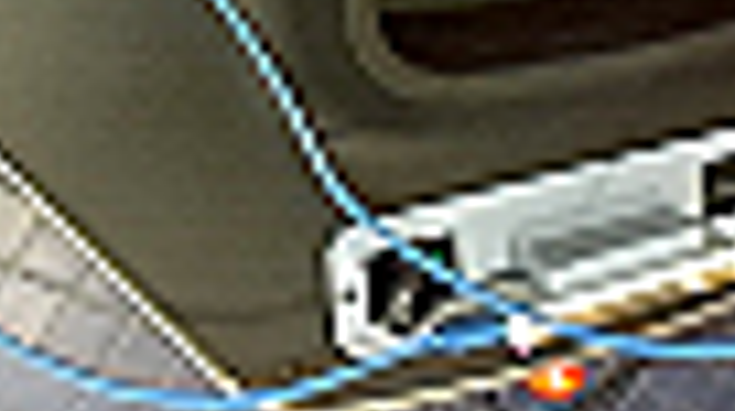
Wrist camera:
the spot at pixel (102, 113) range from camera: 302 mm
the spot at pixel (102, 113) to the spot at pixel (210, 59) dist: 39 mm
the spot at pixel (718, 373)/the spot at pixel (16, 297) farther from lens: The spot at pixel (718, 373)
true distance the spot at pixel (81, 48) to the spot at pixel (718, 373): 916 mm
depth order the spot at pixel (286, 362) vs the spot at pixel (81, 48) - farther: The spot at pixel (286, 362)
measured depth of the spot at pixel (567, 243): 383 mm
